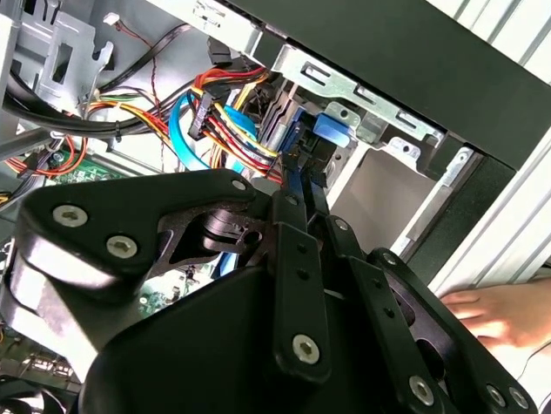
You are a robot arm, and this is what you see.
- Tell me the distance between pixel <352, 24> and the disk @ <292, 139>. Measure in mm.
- Somewhere around 57 millimeters.
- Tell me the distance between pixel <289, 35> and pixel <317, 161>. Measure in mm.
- Somewhere around 61 millimeters.
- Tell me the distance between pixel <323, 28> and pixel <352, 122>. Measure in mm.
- Somewhere around 44 millimeters.
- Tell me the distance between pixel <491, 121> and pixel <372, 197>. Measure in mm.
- Somewhere around 122 millimeters.
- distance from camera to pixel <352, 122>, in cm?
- About 15.9 centimeters from the camera.
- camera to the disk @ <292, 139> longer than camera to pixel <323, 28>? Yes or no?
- yes
